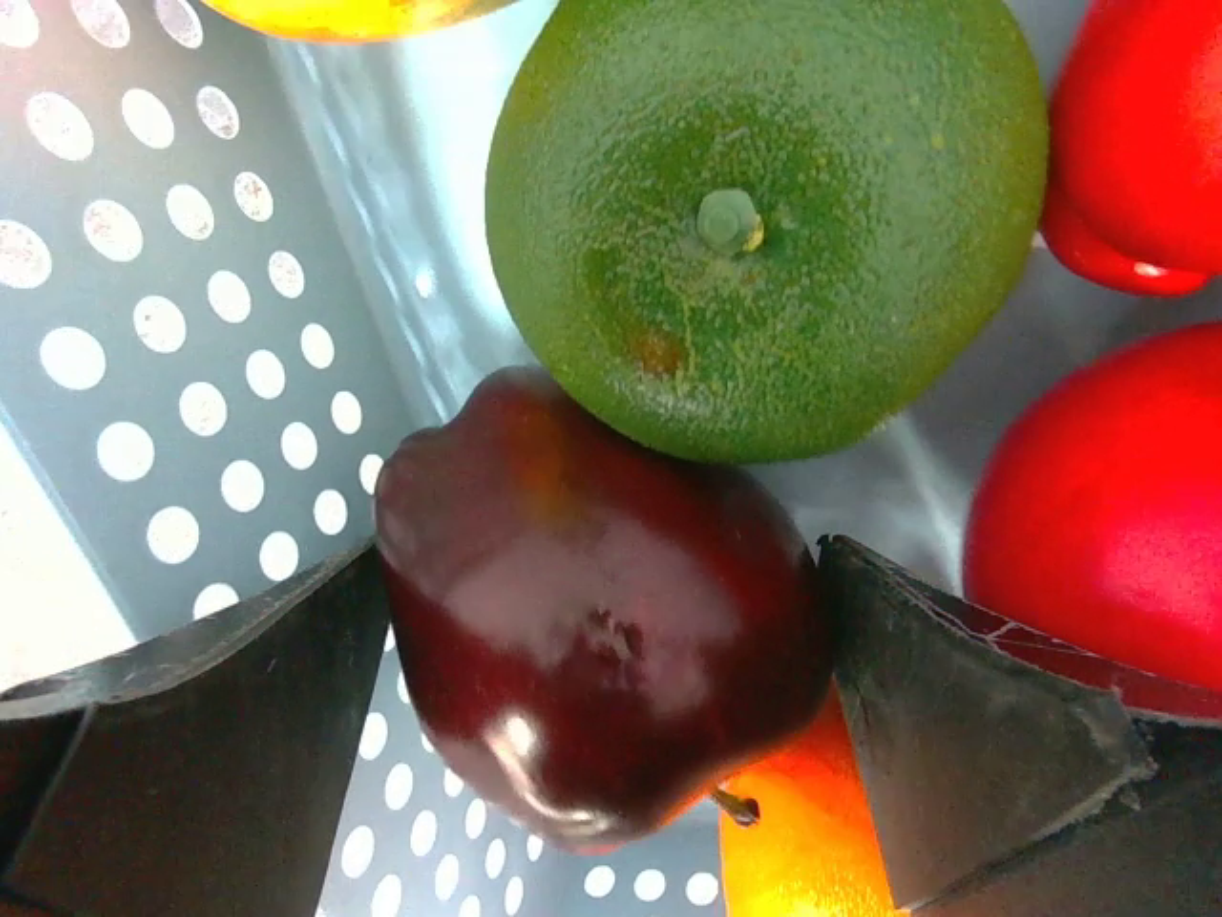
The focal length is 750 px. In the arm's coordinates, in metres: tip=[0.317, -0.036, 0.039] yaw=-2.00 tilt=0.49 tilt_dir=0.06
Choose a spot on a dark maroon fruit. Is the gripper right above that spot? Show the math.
Dark maroon fruit: pixel (602, 652)
Going straight down, the gripper lands at: (601, 545)
Offset right in the picture ≈ 0.012 m
Offset up in the picture ≈ 0.011 m, ignoring height (the point only appears below the landing spot because of the viewpoint)
Picture right, in the arm's axes = (cos(yaw), sin(yaw)) = (cos(-2.00), sin(-2.00)) = (-0.416, -0.909)
Picture up, in the arm's axes = (-sin(yaw), cos(yaw)) = (0.909, -0.416)
Move = offset right · picture right + offset up · picture up = 0.012 · (-0.416, -0.909) + 0.011 · (0.909, -0.416) = (0.005, -0.015) m
Goal = tip + move = (0.317, -0.036) + (0.005, -0.015) = (0.322, -0.051) m
Length of the move = √(0.005² + (-0.015)²) = 0.016 m
Lined up (within 0.02 m)? 0.016 < 0.02, so yes
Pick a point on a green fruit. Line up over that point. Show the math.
Green fruit: pixel (764, 213)
Going straight down, the gripper lands at: (601, 545)
Offset right in the picture ≈ 0.028 m
Offset up in the picture ≈ 0.069 m
Picture right, in the arm's axes = (cos(yaw), sin(yaw)) = (cos(-2.00), sin(-2.00)) = (-0.416, -0.909)
Picture up, in the arm's axes = (-sin(yaw), cos(yaw)) = (0.909, -0.416)
Move = offset right · picture right + offset up · picture up = 0.028 · (-0.416, -0.909) + 0.069 · (0.909, -0.416) = (0.051, -0.054) m
Goal = tip + move = (0.317, -0.036) + (0.051, -0.054) = (0.368, -0.090) m
Length of the move = √(0.051² + (-0.054)²) = 0.074 m
Lined up already (within 0.02 m)? 0.074 ≥ 0.02, so no
